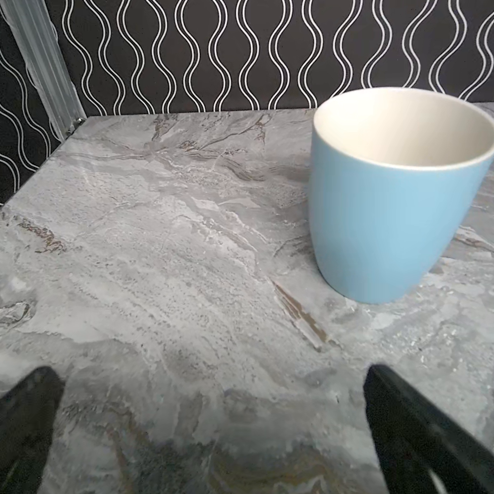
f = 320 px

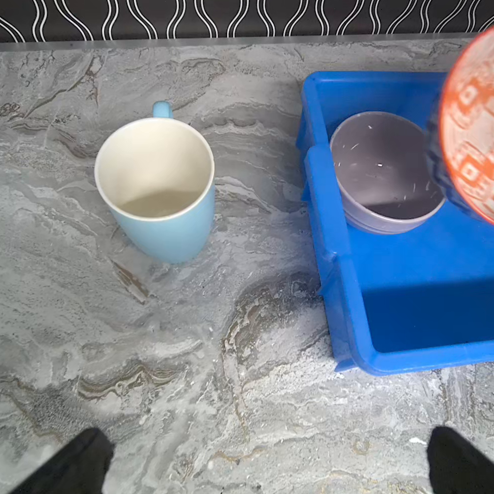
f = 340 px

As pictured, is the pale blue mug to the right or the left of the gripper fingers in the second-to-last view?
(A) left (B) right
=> (B) right
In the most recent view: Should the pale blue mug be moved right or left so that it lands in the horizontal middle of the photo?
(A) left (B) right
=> (B) right
